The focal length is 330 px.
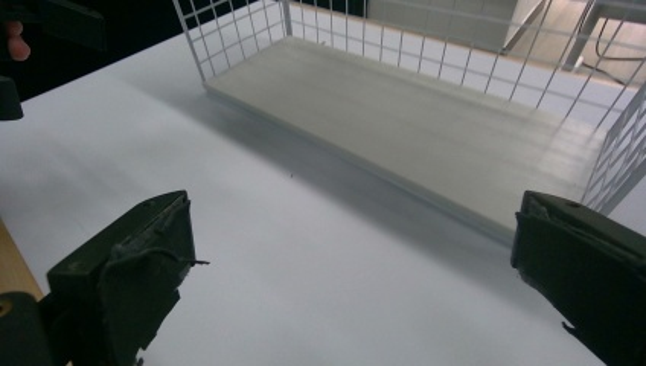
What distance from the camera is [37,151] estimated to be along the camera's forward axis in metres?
0.351

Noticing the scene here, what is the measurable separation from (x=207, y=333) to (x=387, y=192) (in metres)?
0.169

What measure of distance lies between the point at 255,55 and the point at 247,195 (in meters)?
0.231

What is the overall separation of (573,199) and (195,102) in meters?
0.383

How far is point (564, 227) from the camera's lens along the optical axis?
0.075 m

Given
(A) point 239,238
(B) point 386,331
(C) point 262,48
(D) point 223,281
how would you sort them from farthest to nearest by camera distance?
(C) point 262,48 → (A) point 239,238 → (D) point 223,281 → (B) point 386,331

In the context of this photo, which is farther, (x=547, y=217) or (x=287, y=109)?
(x=287, y=109)

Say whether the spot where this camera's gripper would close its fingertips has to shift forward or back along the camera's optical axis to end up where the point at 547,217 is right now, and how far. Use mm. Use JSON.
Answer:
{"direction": "back", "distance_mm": 33}

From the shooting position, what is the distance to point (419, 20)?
1.680 metres

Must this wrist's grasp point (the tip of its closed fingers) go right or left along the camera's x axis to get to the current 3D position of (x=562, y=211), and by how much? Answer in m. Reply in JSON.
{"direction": "right", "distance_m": 0.049}

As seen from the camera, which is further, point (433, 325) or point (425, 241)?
point (425, 241)

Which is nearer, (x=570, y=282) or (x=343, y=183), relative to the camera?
(x=570, y=282)

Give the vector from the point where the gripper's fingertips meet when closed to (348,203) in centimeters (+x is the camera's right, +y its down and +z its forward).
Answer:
(1.2, 1.1, 16.1)

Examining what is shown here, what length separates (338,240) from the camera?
25.1 centimetres

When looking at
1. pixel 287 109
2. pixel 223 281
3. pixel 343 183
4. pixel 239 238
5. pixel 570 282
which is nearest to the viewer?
pixel 570 282

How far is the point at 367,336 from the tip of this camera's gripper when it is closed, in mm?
129

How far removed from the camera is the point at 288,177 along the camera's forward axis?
0.982 ft

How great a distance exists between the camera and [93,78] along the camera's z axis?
1.502 ft

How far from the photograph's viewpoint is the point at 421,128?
1.008 feet

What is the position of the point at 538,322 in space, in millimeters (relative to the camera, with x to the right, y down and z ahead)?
(132, 86, 201)

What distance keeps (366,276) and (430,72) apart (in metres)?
0.271

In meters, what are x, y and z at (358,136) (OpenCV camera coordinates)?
(0.034, -0.042, 0.306)

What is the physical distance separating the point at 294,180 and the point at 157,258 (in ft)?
0.752

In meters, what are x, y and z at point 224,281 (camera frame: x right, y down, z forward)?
(-0.070, 0.070, 0.236)

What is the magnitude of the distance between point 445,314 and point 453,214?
78 mm

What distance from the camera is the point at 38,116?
39.9 cm

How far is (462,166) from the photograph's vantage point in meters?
0.271
